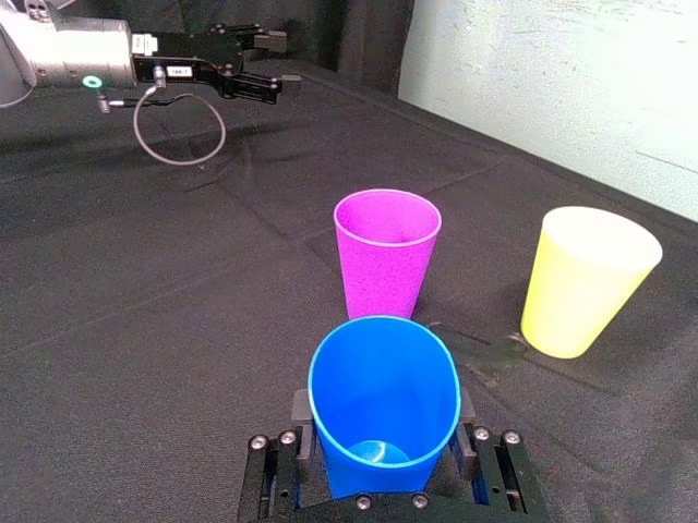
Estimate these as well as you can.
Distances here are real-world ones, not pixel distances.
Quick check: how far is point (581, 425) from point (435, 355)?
around 13.1 centimeters
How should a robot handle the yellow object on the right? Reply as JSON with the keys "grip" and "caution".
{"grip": "hold it gently around the sides", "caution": "avoid squeezing hard or tipping it over"}
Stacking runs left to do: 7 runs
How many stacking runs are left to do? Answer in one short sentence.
There are 7 runs left to do.
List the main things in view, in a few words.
Three cups, robot arm, grippers, dark cloth
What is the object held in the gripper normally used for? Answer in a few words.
Holding drinks
